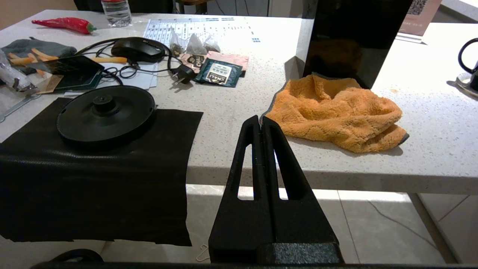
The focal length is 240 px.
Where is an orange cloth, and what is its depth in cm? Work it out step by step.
Pixel: (338, 111)
Edges: (275, 96), (403, 128)
Apparent size = √((403 − 275)² + (128 − 96)²) = 132 px
Real size ≈ 18.8 cm
Distance from the camera = focal length × real size ÷ apparent size = 240 × 18.8 ÷ 132 = 34.2 cm
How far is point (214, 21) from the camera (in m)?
0.731
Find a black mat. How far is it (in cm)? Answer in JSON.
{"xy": [93, 179], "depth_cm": 30.4}
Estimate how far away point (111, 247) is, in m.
1.062
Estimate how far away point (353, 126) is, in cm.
33.2
